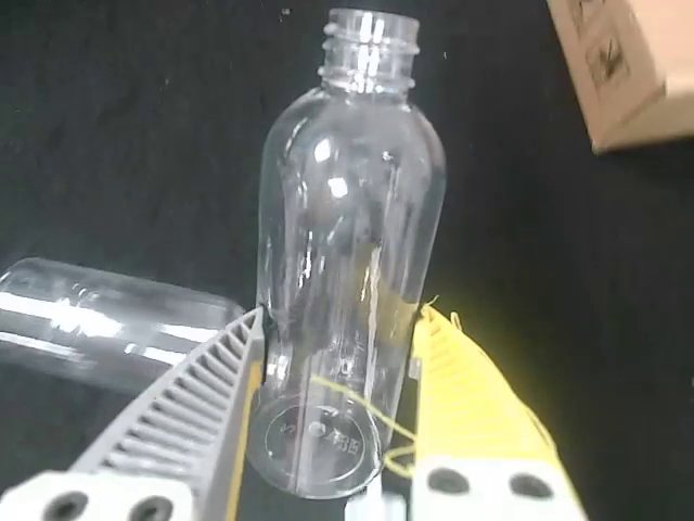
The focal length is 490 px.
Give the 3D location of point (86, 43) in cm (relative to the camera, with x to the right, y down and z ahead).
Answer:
(-14.4, -12.1, 28.4)

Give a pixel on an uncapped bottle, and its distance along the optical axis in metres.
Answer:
[351, 207], 0.106 metres

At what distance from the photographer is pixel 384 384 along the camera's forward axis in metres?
0.13

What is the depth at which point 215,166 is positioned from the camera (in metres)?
0.25

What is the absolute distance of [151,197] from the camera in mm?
253

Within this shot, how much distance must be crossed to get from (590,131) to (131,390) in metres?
0.25

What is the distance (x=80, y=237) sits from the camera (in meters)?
0.25

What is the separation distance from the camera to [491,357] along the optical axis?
21.7 centimetres

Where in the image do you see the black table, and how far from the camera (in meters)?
(130, 130), 0.266 meters

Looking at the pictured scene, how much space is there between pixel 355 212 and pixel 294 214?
1.4 centimetres

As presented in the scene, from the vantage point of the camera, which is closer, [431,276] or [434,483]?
[434,483]

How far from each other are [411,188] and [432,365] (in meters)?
0.04

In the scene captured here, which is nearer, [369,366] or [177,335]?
[369,366]

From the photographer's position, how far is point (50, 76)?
28.1 cm

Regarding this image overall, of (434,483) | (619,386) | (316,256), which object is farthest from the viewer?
(619,386)

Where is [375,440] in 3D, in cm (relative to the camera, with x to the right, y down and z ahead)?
(1.1, 5.0, 13.2)

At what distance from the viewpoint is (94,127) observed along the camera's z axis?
269 millimetres

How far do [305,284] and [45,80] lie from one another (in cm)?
25.2

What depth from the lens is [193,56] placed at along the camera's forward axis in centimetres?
27.5
